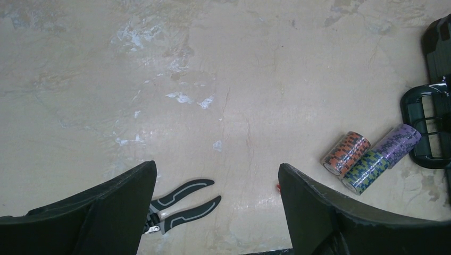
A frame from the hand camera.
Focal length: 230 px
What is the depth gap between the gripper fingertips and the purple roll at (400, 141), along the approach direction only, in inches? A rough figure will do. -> 6 inches
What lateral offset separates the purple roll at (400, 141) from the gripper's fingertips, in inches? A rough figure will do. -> 11 inches to the right
